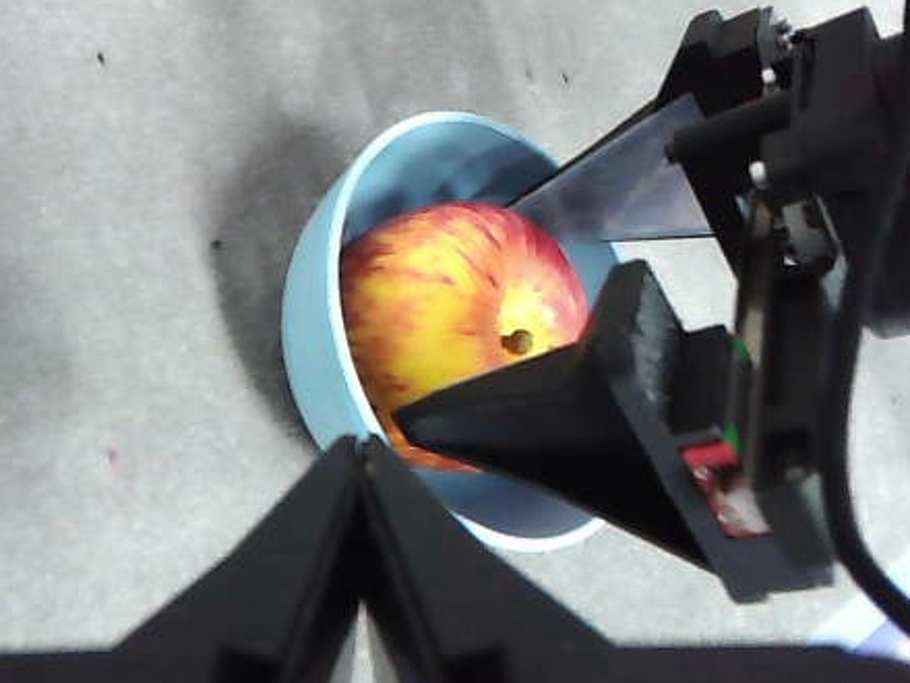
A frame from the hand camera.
the apple @ column 460, row 288 left/right from fingers: right 24 millimetres
tool tip to the apple @ column 460, row 288 along axis: 113 millimetres
offset from gripper axis to the blue bowl @ column 437, row 158: right 22 millimetres and up 7 millimetres
tool tip to the blue bowl @ column 437, row 158 along axis: 165 millimetres
